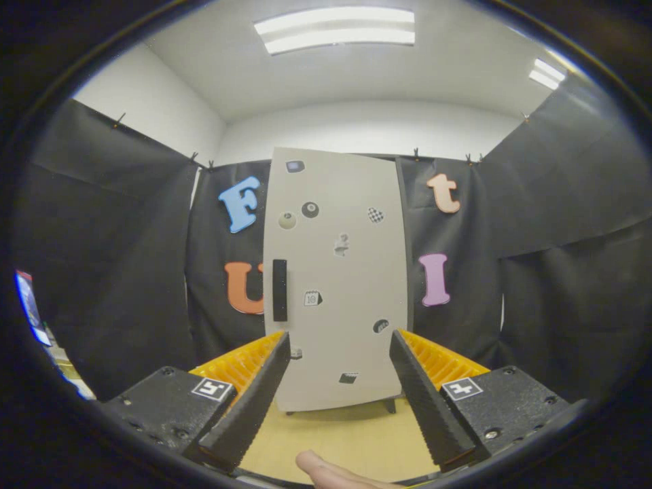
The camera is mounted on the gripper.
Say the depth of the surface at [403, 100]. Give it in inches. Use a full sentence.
The distance between the lens and the surface at [403, 100] is 56.4in.
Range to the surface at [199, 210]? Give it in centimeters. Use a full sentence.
The distance from the camera to the surface at [199, 210] is 110.4cm.
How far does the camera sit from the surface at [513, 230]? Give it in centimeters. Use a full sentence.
The camera sees the surface at [513, 230] at a depth of 83.5cm.
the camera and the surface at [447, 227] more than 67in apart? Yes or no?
no
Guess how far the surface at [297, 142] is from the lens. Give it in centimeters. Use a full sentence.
The surface at [297, 142] is at a depth of 148.0cm.
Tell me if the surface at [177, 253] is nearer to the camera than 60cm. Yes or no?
no
